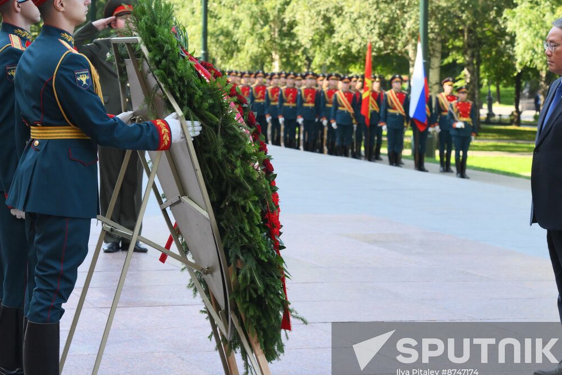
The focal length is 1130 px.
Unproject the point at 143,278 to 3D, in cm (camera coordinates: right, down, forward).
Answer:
(-102, 68, 846)

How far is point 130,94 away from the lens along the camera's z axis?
17.8 ft

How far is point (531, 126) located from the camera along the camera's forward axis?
51.6 metres

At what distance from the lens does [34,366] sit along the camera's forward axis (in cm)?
472

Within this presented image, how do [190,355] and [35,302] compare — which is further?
[190,355]

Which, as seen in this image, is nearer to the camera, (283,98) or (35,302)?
(35,302)

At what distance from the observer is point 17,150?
495cm

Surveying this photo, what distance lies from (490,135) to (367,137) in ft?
58.6

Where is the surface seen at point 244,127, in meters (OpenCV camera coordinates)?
(-0.16, -0.27, 5.00)

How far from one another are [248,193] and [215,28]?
3787 cm

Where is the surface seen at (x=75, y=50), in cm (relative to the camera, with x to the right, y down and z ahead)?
(-86, -57, 472)

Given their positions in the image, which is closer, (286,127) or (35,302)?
(35,302)

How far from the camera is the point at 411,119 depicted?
71.9ft

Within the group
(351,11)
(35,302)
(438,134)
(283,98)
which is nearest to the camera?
(35,302)

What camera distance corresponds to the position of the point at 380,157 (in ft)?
82.4

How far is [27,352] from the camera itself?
15.5 feet

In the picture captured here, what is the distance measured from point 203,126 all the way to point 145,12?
550 mm

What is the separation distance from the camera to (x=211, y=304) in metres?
5.25

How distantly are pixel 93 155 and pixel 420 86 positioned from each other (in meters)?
17.1

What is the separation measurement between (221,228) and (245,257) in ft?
0.57

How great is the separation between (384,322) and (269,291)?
2.01 m

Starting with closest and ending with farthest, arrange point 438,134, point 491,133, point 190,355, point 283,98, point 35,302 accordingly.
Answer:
point 35,302
point 190,355
point 438,134
point 283,98
point 491,133

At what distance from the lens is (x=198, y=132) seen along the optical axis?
486cm
